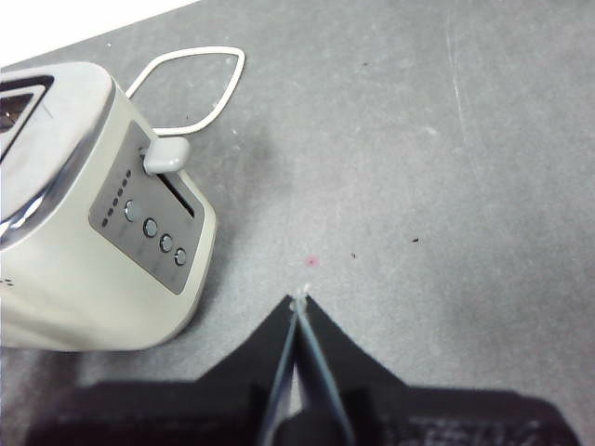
Q: State whether the button appears left or right of the gripper.
A. right B. left
A: B.
Q: How far ahead, along the approach direction, is the button from the gripper fingers?
A. 3 inches B. 6 inches
A: B.
